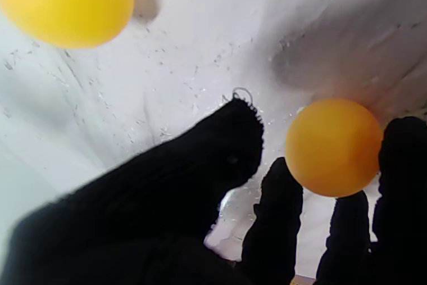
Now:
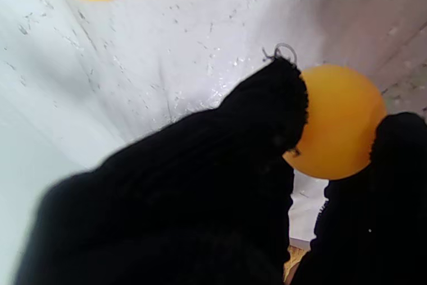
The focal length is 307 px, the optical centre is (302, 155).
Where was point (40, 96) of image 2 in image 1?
[23, 128]
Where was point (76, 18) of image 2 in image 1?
[61, 56]
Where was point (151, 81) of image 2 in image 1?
[137, 117]
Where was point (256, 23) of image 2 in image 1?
[240, 68]
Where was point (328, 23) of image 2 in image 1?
[311, 71]
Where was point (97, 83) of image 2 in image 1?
[82, 117]
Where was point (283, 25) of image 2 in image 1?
[267, 71]
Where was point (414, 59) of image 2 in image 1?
[396, 106]
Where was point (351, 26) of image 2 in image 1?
[334, 74]
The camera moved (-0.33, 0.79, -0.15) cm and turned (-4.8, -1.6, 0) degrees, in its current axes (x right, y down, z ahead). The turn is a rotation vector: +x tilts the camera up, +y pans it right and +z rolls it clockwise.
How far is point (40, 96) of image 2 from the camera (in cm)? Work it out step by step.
In image 1: (23, 128)
Lens distortion: small
With the camera's turn undone = (23, 128) rotated by (4.8, 1.6, 0) degrees = (35, 103)
Parallax in y = 103 − 96 = 7 px, too small to triangulate
Depth ≈ 35.3 cm
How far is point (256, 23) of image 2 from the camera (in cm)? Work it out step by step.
In image 1: (240, 68)
Lens distortion: small
With the camera's turn undone = (240, 68) rotated by (4.8, 1.6, 0) degrees = (247, 40)
Parallax in y = 40 − 23 = 17 px
Pixels from centre = 40 − 155 = -115 px
Depth = (focal length × move down − pixels from centre × move ahead) / parallax = (307 × 0.79 − (-115) × (-0.15)) / 17 = (242.53 − 17.25) / 17 = 225.28 / 17 = 13.3 cm
